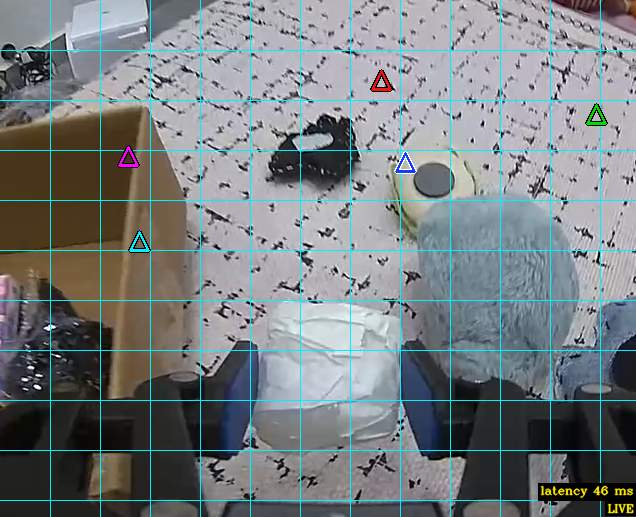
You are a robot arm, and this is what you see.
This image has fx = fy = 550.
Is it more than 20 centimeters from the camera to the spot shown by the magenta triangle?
Yes
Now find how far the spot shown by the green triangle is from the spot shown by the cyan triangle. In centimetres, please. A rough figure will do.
Best guess: 37 centimeters.
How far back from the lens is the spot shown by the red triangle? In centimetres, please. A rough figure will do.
Estimated at 42 centimeters.
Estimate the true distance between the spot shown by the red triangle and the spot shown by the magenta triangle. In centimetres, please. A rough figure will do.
Somewhere around 22 centimeters.
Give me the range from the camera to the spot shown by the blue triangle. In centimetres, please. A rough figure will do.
The depth is 33 centimeters.
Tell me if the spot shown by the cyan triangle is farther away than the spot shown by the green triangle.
No
